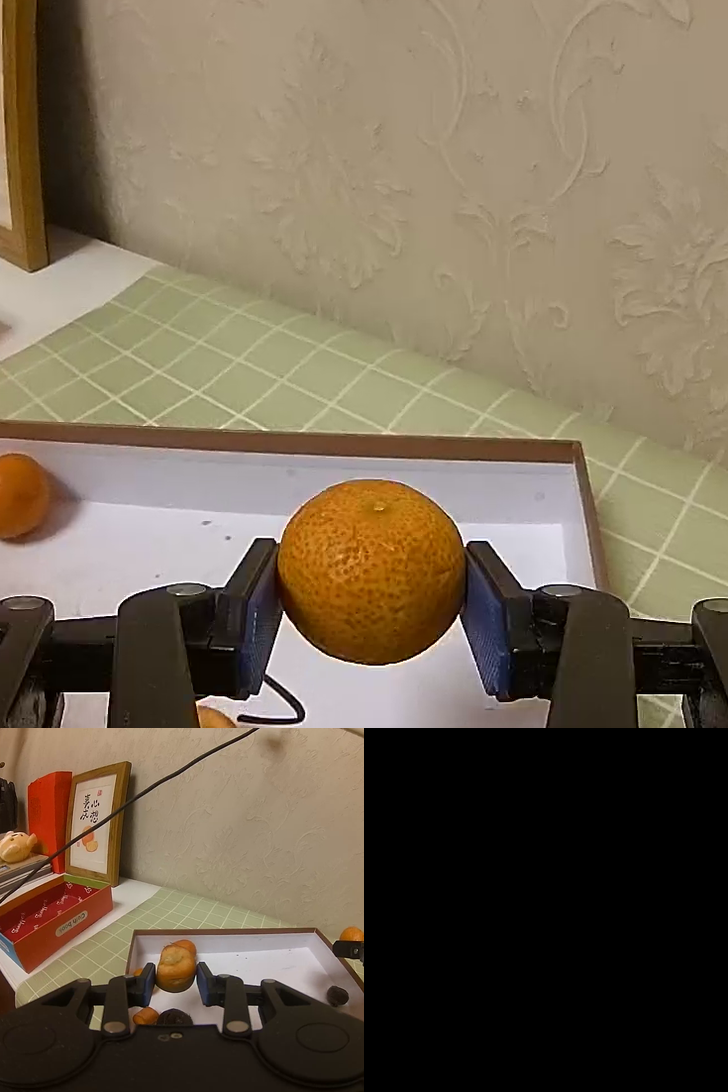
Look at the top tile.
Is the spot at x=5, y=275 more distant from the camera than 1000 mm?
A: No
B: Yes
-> A: No
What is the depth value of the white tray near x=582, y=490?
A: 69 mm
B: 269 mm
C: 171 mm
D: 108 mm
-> B: 269 mm
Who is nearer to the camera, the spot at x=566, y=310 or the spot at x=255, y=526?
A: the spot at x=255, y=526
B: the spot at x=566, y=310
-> A: the spot at x=255, y=526
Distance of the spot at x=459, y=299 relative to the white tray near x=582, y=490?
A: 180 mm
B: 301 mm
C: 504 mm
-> A: 180 mm
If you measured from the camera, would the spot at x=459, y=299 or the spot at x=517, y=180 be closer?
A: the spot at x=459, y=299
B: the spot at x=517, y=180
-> B: the spot at x=517, y=180
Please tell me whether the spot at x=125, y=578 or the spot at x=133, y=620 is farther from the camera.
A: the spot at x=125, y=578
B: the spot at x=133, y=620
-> A: the spot at x=125, y=578
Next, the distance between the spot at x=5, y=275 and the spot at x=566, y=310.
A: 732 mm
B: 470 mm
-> B: 470 mm
